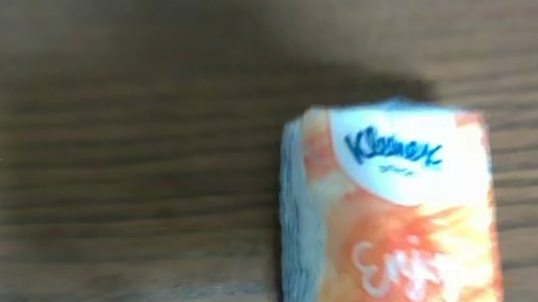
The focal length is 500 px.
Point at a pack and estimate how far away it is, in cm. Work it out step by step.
Position in the image: (391, 252)
Endpoints: (281, 255), (497, 243)
Size in the image = √((497 − 281)² + (255 − 243)²) = 216 px
Actual size ≈ 5.7 cm
Depth = focal length × actual size / size in the image = 500 × 5.7 / 216 = 13.2 cm
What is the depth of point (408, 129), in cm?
13.0
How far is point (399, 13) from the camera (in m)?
0.170
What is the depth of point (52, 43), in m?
0.152
